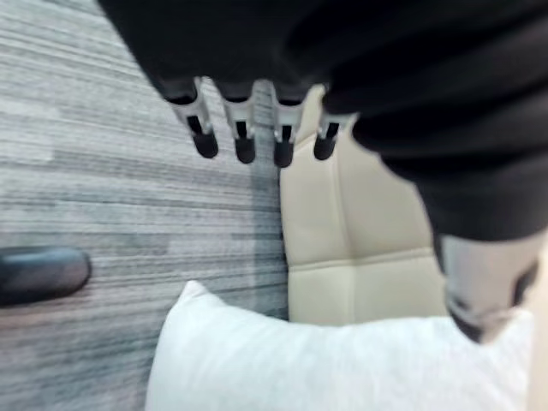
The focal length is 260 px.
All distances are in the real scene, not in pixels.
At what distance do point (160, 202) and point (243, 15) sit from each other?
0.401m

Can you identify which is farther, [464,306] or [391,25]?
[464,306]

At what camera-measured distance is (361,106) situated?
6.6cm

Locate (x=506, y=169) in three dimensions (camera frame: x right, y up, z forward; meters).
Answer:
(0.052, 0.010, 0.061)

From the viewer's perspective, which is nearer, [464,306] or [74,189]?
[464,306]

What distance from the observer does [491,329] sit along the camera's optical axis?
11.9 cm

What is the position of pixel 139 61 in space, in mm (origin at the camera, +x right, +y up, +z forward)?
(-38, 40, 69)

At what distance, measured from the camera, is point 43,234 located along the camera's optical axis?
0.328m

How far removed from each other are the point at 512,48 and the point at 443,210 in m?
0.041

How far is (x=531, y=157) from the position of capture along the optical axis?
0.064m

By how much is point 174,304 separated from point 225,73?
0.385 metres

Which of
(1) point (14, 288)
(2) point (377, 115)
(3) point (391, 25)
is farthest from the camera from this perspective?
(1) point (14, 288)

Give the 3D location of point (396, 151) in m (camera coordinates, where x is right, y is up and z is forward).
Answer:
(0.032, 0.017, 0.072)

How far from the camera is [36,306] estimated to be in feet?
1.013

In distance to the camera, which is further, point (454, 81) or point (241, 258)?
point (241, 258)

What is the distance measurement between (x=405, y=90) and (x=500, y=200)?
0.039 m

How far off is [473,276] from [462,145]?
0.067 meters

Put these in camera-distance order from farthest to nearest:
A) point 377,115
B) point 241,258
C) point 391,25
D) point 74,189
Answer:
point 241,258, point 74,189, point 377,115, point 391,25

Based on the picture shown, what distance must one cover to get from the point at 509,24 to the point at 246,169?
1.498ft

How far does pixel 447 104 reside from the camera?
56 millimetres

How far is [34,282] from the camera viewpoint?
0.999 ft

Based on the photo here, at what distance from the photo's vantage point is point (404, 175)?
0.263 feet

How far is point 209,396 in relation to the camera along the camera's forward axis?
0.224 metres
